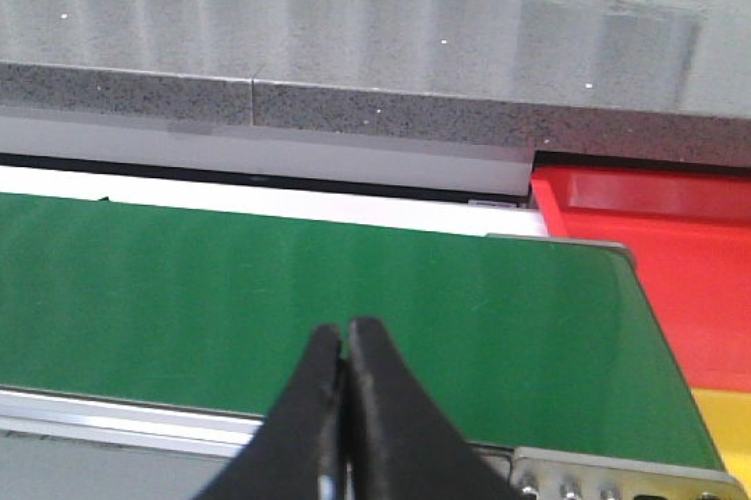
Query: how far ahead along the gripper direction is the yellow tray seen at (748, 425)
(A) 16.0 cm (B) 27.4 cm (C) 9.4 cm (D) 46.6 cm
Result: A
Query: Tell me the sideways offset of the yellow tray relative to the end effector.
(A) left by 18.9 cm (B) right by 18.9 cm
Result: B
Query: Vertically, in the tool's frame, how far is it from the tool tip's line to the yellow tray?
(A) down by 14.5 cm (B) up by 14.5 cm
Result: A
